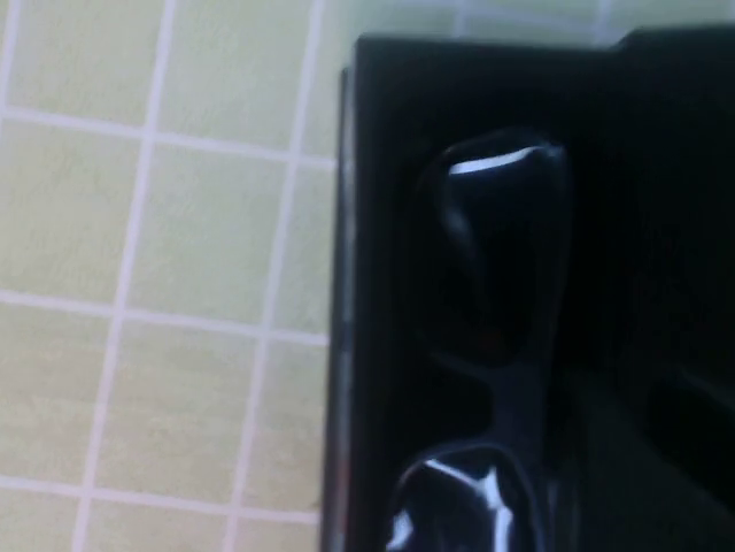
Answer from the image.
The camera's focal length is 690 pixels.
Query: Looking at this photo, what's the depth of point (438,47)?
Result: 168 mm.
Query: What's the distance to point (210,91) from the camera position?
Result: 202 mm.
Query: What is the distance between the camera and point (92,192)?
Result: 198 mm.
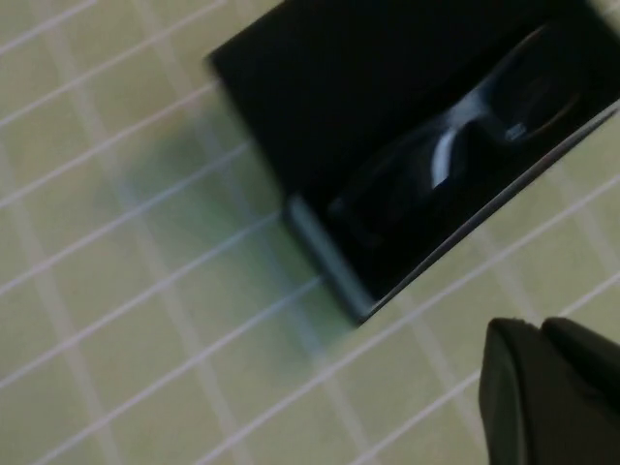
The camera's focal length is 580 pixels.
Query: Looking at this photo, what's the depth of point (467,187)?
Result: 247 mm.
Query: What's the distance to point (382,396) from the camera position?
Result: 263 mm.
Query: What is the distance between the camera and point (398,358)?
Result: 266 mm.
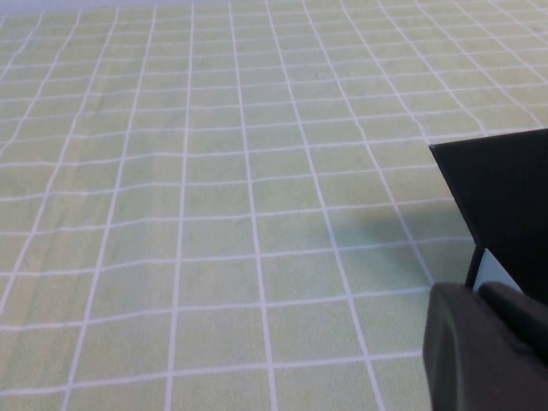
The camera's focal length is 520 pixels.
Query: Looking at this photo, what's the depth of point (275,65)?
Result: 553 mm.
Query: What's the distance to point (397,135) from the camera position?
Result: 429 mm.
Query: What is the distance between the camera and point (119,35)?
Result: 645 mm.
